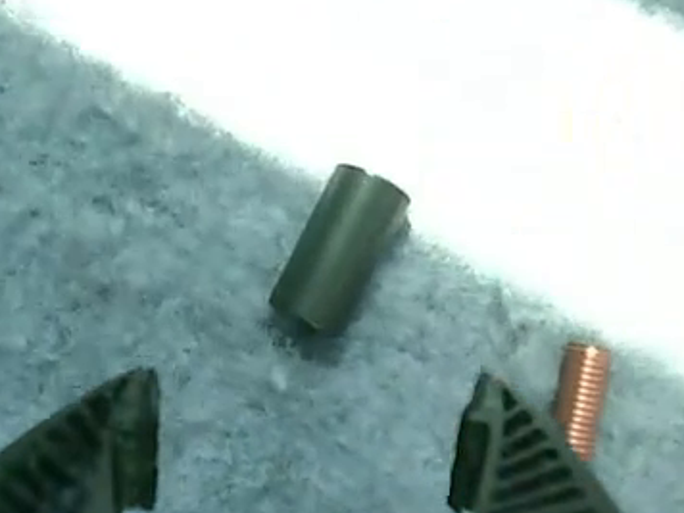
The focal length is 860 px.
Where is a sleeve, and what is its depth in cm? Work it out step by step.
Position in the image: (342, 252)
Edge pixels: (303, 325), (380, 177)
Span in pixels = √((380 − 303)² + (325 − 177)²) = 167 px
Actual span ≈ 3.4 cm
Distance = focal length × actual span / span in pixels = 860 × 3.4 / 167 = 17.5 cm
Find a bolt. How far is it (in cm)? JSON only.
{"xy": [579, 400], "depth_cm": 17.8}
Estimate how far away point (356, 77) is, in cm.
19.3
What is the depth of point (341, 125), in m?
0.19
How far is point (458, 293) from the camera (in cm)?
18.9
